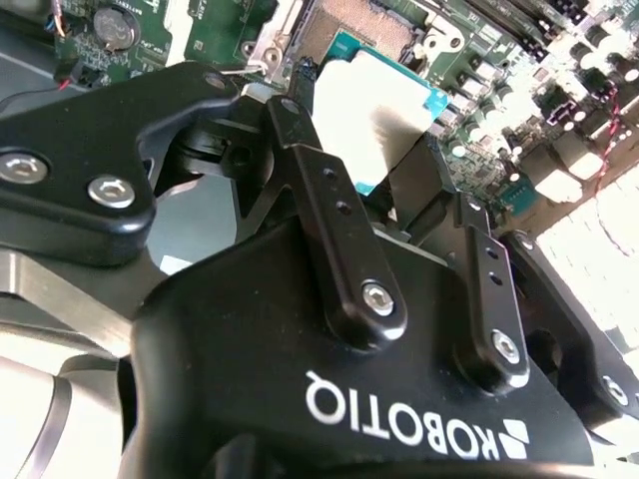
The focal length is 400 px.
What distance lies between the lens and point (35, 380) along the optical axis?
0.275m

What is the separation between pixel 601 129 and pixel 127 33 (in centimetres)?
26.6

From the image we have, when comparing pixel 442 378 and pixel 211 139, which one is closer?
pixel 442 378

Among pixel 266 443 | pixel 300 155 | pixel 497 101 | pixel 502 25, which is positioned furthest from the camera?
pixel 497 101

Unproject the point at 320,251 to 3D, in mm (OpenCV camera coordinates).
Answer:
(0, 2, 67)

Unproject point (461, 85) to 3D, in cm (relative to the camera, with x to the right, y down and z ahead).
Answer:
(7.9, -8.5, 21.8)

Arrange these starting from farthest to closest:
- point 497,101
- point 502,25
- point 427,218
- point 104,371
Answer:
point 104,371 > point 497,101 > point 502,25 > point 427,218

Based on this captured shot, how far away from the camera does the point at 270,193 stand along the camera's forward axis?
9.0cm

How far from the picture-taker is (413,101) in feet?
0.418

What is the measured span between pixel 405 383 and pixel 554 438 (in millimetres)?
30

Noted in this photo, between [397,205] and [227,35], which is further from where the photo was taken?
[227,35]

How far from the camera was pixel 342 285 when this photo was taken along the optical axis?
61 millimetres

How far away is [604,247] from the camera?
219 mm

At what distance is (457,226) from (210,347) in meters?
0.073

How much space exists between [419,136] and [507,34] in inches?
4.54

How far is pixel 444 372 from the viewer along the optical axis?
0.215ft

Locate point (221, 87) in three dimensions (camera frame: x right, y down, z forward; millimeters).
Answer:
(-23, -36, 94)

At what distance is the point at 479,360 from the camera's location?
0.214 feet

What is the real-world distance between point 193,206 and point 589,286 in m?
0.222

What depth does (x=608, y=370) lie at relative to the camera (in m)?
0.083

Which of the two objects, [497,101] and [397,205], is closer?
[397,205]

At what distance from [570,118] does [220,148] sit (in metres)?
0.218

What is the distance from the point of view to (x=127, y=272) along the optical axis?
0.062 m
